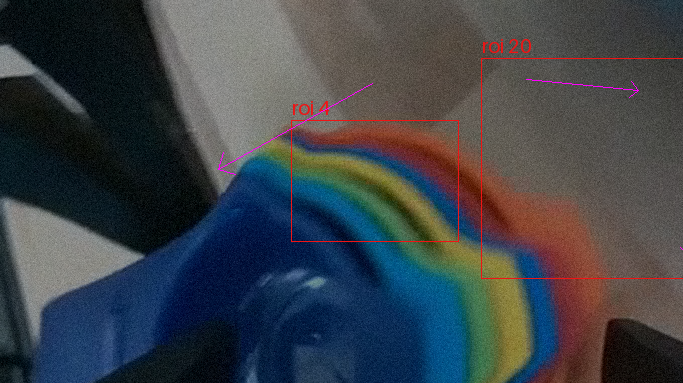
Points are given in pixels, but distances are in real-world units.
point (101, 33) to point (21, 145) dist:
2.7 centimeters
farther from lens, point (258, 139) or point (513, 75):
Point (258, 139)
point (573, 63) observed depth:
15.2 centimeters
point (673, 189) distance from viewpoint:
13.4 centimeters
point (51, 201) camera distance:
13.6 centimeters
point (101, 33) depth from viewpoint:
12.6 centimeters
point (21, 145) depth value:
12.8 centimeters
